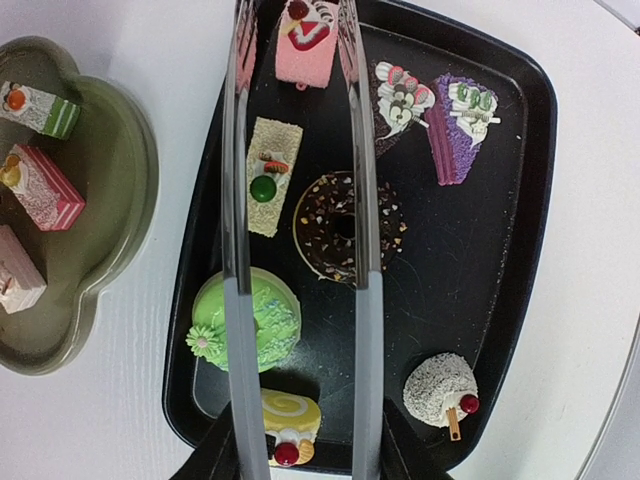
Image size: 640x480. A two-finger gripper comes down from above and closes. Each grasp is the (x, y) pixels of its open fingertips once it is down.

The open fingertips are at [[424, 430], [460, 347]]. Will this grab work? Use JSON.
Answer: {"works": true}

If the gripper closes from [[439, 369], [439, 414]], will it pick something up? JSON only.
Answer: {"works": false, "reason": "too_narrow"}

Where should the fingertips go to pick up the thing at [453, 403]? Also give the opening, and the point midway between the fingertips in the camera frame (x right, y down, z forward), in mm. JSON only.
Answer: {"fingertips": [[401, 420], [476, 351]], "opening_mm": 75, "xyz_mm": [93, 108, 225]}

